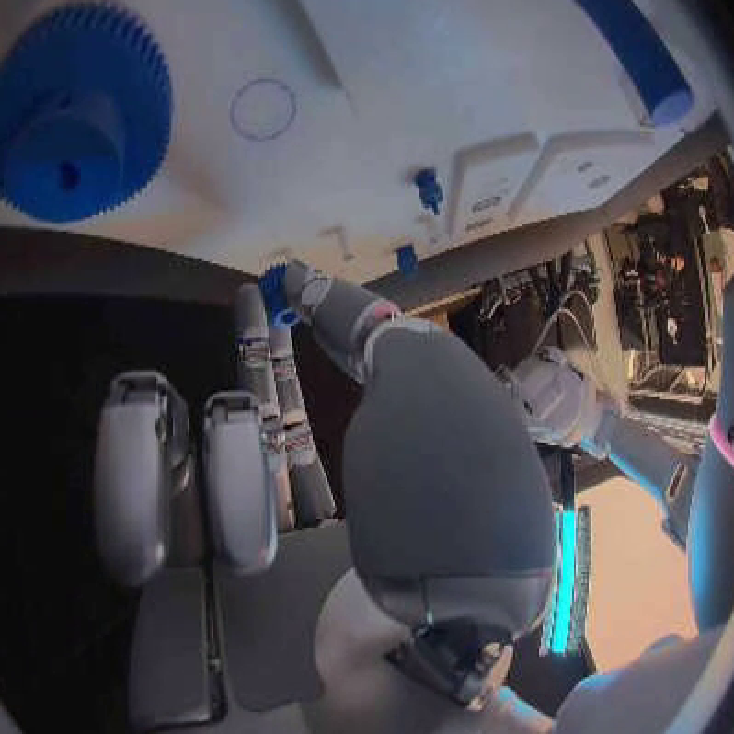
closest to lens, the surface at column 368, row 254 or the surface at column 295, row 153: the surface at column 295, row 153
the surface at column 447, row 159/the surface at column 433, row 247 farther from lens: the surface at column 433, row 247
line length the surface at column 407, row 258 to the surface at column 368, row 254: 39mm
